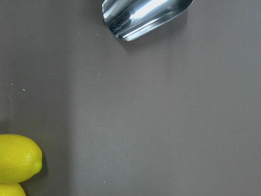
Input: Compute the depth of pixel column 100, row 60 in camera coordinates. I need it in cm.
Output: Around 33.4 cm
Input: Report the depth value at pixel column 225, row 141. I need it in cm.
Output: Around 36.5 cm
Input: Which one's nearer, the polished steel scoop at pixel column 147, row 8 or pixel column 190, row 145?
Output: The polished steel scoop at pixel column 147, row 8
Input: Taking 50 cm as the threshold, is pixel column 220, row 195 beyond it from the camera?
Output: No
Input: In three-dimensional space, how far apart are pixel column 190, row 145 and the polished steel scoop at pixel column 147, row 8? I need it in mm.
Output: Around 233 mm
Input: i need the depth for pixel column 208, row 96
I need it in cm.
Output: Around 35.3 cm
